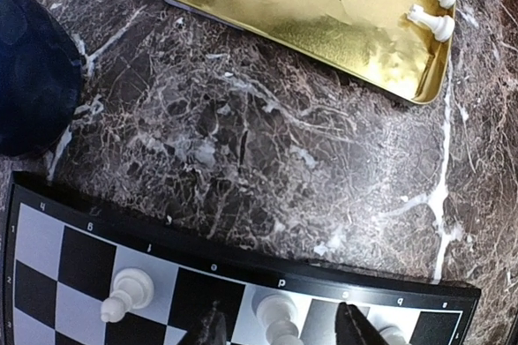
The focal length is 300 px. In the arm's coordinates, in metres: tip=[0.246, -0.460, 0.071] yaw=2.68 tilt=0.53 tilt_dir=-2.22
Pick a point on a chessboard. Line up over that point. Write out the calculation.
Chessboard: pixel (66, 243)
Where the gripper would land: (271, 287)
Offset right in the image ≈ -0.102 m
Offset up in the image ≈ 0.017 m
Image right, in the arm's axes = (cos(yaw), sin(yaw)) = (cos(2.68), sin(2.68)) = (-0.895, 0.445)
Image up, in the arm's axes = (-sin(yaw), cos(yaw)) = (-0.445, -0.895)
Move = offset right * image right + offset up * image up = -0.102 * (-0.895, 0.445) + 0.017 * (-0.445, -0.895) = (0.084, -0.061) m
Goal = tip + move = (0.246, -0.460) + (0.084, -0.061) = (0.330, -0.521) m
Length of the move = sqrt(0.084^2 + (-0.061)^2) = 0.104 m
Lined up to begin with (within 0.02 m)? 0.104 >= 0.02, so no
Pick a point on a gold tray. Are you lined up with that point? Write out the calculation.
Gold tray: pixel (335, 3)
Where the gripper would land: (271, 287)
Offset right in the image ≈ 0.041 m
Offset up in the image ≈ 0.151 m
Image right, in the arm's axes = (cos(yaw), sin(yaw)) = (cos(2.68), sin(2.68)) = (-0.895, 0.445)
Image up, in the arm's axes = (-sin(yaw), cos(yaw)) = (-0.445, -0.895)
Move = offset right * image right + offset up * image up = 0.041 * (-0.895, 0.445) + 0.151 * (-0.445, -0.895) = (-0.104, -0.117) m
Goal = tip + move = (0.246, -0.460) + (-0.104, -0.117) = (0.142, -0.577) m
Length of the move = sqrt((-0.104)^2 + (-0.117)^2) = 0.157 m
Lined up (within 0.02 m)? 0.157 >= 0.02, so no
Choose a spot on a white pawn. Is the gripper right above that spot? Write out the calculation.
White pawn: pixel (441, 26)
Where the gripper would land: (271, 287)
Offset right in the image ≈ 0.104 m
Offset up in the image ≈ 0.138 m
Image right, in the arm's axes = (cos(yaw), sin(yaw)) = (cos(2.68), sin(2.68)) = (-0.895, 0.445)
Image up, in the arm's axes = (-sin(yaw), cos(yaw)) = (-0.445, -0.895)
Move = offset right * image right + offset up * image up = 0.104 * (-0.895, 0.445) + 0.138 * (-0.445, -0.895) = (-0.154, -0.077) m
Goal = tip + move = (0.246, -0.460) + (-0.154, -0.077) = (0.092, -0.537) m
Length of the move = sqrt((-0.154)^2 + (-0.077)^2) = 0.172 m
Lined up (within 0.02 m)? 0.172 >= 0.02, so no
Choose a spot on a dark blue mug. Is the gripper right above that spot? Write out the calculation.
Dark blue mug: pixel (41, 83)
Where the gripper would land: (271, 287)
Offset right in the image ≈ -0.104 m
Offset up in the image ≈ 0.090 m
Image right, in the arm's axes = (cos(yaw), sin(yaw)) = (cos(2.68), sin(2.68)) = (-0.895, 0.445)
Image up, in the arm's axes = (-sin(yaw), cos(yaw)) = (-0.445, -0.895)
Move = offset right * image right + offset up * image up = -0.104 * (-0.895, 0.445) + 0.090 * (-0.445, -0.895) = (0.053, -0.127) m
Goal = tip + move = (0.246, -0.460) + (0.053, -0.127) = (0.299, -0.587) m
Length of the move = sqrt(0.053^2 + (-0.127)^2) = 0.138 m
Lined up (within 0.02 m)? 0.138 >= 0.02, so no
